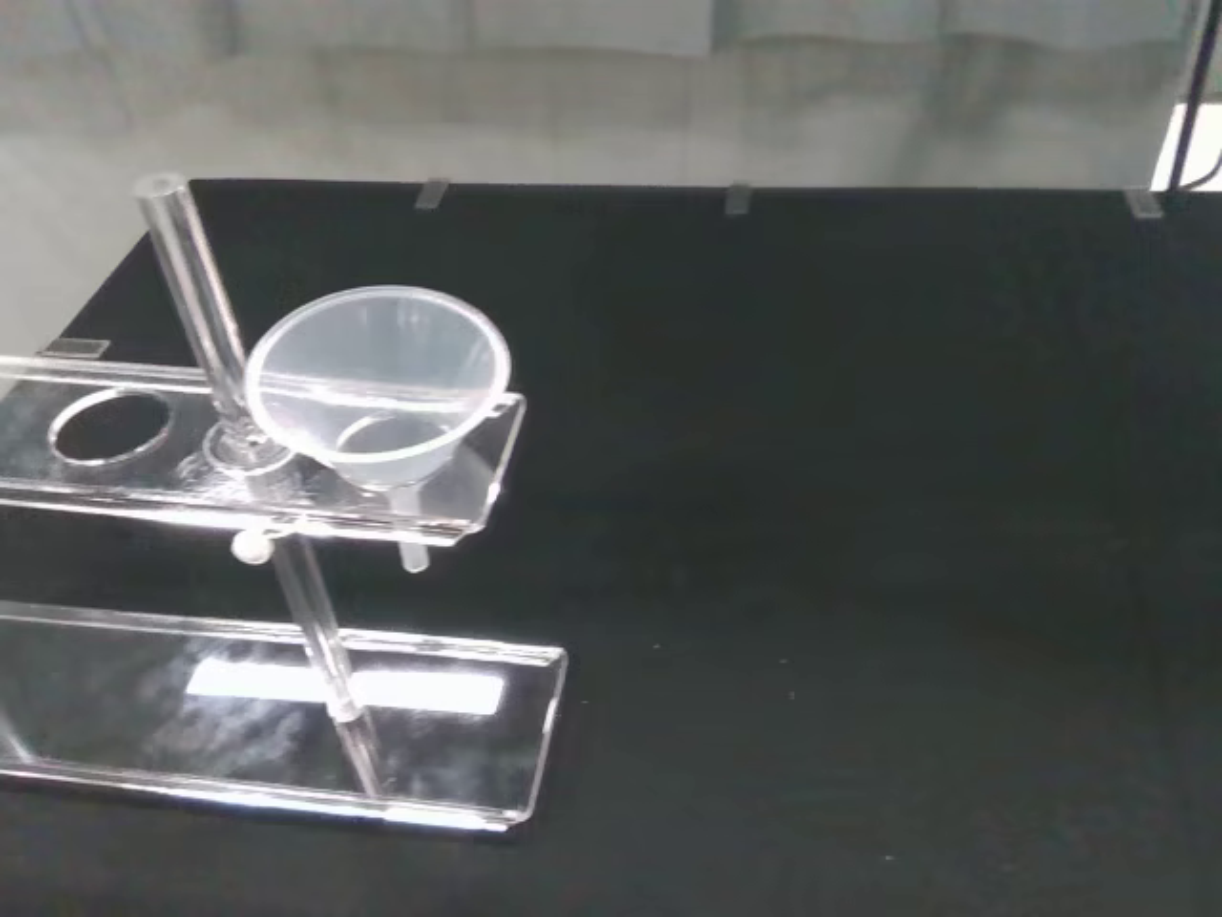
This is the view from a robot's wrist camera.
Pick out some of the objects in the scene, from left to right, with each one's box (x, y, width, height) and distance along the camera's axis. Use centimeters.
1. clear acrylic funnel stand: [0, 176, 567, 655], 43.0 cm
2. clear plastic funnel: [244, 287, 266, 202], 43.8 cm

